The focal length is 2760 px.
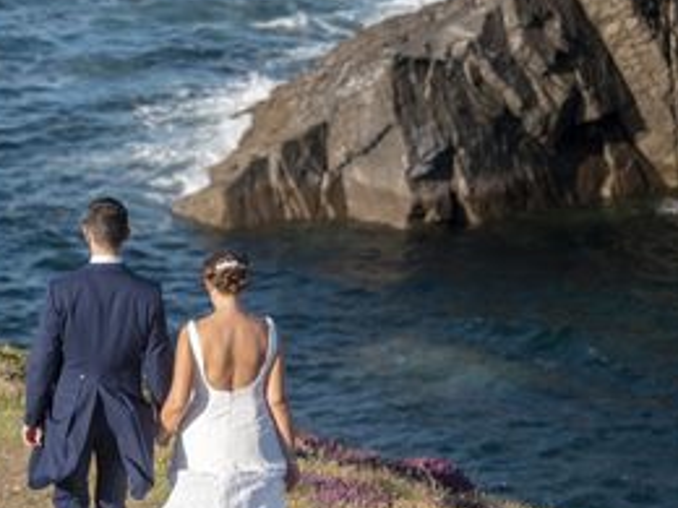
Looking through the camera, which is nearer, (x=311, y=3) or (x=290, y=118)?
(x=290, y=118)

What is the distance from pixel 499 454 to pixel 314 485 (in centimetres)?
1806

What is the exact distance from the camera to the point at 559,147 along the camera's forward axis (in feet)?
208

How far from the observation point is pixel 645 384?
2100 inches

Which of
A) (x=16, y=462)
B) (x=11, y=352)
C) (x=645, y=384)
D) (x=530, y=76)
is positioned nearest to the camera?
(x=16, y=462)

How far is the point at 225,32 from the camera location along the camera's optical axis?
77715 mm

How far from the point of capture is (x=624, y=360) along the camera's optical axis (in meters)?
54.7

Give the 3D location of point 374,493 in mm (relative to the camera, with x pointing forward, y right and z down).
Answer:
(32394, 413, 2812)

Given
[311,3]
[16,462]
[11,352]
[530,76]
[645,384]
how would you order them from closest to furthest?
[16,462]
[11,352]
[645,384]
[530,76]
[311,3]

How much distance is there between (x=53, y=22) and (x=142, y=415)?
55.9m

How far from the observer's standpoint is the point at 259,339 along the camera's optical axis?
22.9 metres

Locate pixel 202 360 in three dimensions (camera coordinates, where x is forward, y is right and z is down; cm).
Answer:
(2283, -113, 88)

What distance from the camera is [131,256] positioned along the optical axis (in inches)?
2465

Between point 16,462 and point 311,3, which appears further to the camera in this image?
point 311,3

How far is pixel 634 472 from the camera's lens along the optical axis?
48787 millimetres

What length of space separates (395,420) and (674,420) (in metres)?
5.28

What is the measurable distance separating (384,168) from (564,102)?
14.3 ft

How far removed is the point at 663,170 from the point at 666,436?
14228 mm

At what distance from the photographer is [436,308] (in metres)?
58.2

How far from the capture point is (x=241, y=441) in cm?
2300

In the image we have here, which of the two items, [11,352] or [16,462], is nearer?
[16,462]

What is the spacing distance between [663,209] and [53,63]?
2067 centimetres

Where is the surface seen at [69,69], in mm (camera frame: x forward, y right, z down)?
(75527, -7332, -5036)
